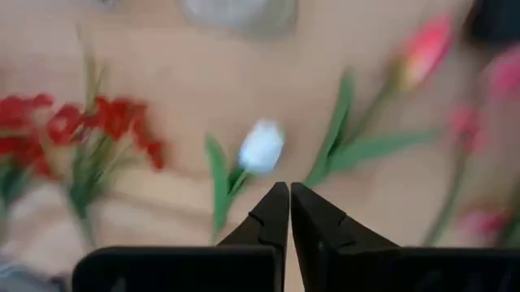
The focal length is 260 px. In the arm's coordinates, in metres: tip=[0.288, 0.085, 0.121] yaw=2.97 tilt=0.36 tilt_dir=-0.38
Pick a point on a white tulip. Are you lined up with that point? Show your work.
White tulip: pixel (262, 145)
Going straight down, the gripper lands at: (325, 129)
Offset right in the image ≈ -0.044 m
Offset up in the image ≈ -0.009 m
Image right, in the arm's axes = (cos(yaw), sin(yaw)) = (cos(2.97), sin(2.97)) = (-0.985, 0.171)
Image up, in the arm's axes = (-sin(yaw), cos(yaw)) = (-0.171, -0.985)
Move = offset right × image right + offset up × image up = -0.044 × (-0.985, 0.171) + (-0.009) × (-0.171, -0.985) = (0.045, 0.001) m
Target = tip + move = (0.288, 0.085) + (0.045, 0.001) = (0.333, 0.086) m
Distance to move = √(0.045² + 0.001²) = 0.045 m
Lined up (within 0.02 m)? 0.045 ≥ 0.02, so no
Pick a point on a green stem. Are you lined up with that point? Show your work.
Green stem: pixel (443, 218)
Going straight down, the gripper lands at: (325, 129)
Offset right in the image ≈ 0.099 m
Offset up in the image ≈ -0.065 m
Image right, in the arm's axes = (cos(yaw), sin(yaw)) = (cos(2.97), sin(2.97)) = (-0.985, 0.171)
Image up, in the arm's axes = (-sin(yaw), cos(yaw)) = (-0.171, -0.985)
Move = offset right × image right + offset up × image up = 0.099 × (-0.985, 0.171) + (-0.065) × (-0.171, -0.985) = (-0.086, 0.081) m
Target = tip + move = (0.288, 0.085) + (-0.086, 0.081) = (0.202, 0.166) m
Distance to move = √((-0.086)² + 0.081²) = 0.118 m
Lined up (within 0.02 m)? 0.118 ≥ 0.02, so no
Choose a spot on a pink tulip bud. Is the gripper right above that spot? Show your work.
Pink tulip bud: pixel (425, 51)
Going straight down, the gripper lands at: (325, 129)
Offset right in the image ≈ 0.063 m
Offset up in the image ≈ 0.062 m
Image right, in the arm's axes = (cos(yaw), sin(yaw)) = (cos(2.97), sin(2.97)) = (-0.985, 0.171)
Image up, in the arm's axes = (-sin(yaw), cos(yaw)) = (-0.171, -0.985)
Move = offset right × image right + offset up × image up = 0.063 × (-0.985, 0.171) + 0.062 × (-0.171, -0.985) = (-0.073, -0.050) m
Target = tip + move = (0.288, 0.085) + (-0.073, -0.050) = (0.215, 0.035) m
Distance to move = √((-0.073)² + (-0.050)²) = 0.088 m
Lined up (within 0.02 m)? 0.088 ≥ 0.02, so no
